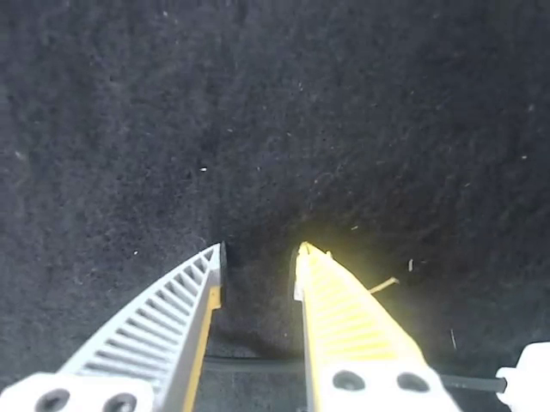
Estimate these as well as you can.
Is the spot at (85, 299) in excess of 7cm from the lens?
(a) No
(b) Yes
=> (b) Yes
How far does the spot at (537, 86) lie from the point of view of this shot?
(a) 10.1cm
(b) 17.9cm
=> (a) 10.1cm
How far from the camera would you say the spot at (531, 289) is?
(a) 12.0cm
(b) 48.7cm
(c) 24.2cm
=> (a) 12.0cm
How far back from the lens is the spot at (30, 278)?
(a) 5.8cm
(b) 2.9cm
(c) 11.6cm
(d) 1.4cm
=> (c) 11.6cm
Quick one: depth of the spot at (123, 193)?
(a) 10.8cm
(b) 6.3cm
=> (a) 10.8cm
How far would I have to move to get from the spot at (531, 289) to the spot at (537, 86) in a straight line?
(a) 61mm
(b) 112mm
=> (a) 61mm
